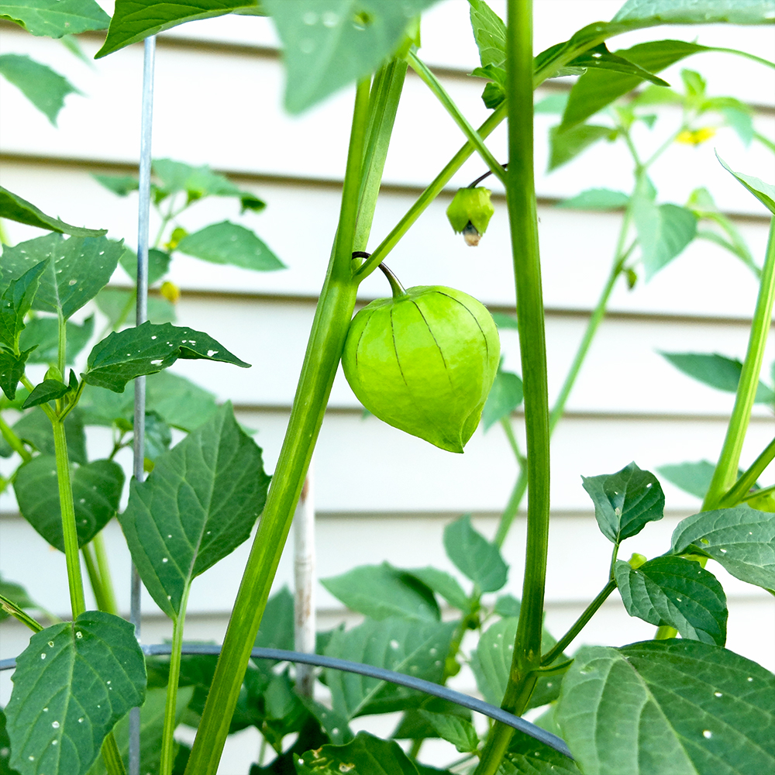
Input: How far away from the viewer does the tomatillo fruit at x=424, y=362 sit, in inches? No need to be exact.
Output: Estimated at 10 inches.
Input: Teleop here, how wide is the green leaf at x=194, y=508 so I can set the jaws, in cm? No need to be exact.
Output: My estimate is 4 centimeters.
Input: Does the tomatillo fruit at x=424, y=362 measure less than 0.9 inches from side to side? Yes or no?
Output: no
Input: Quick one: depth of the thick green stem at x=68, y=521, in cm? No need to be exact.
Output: Its depth is about 27 centimeters.
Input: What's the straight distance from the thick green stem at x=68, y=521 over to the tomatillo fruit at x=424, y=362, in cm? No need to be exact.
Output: I'd say 10 centimeters.
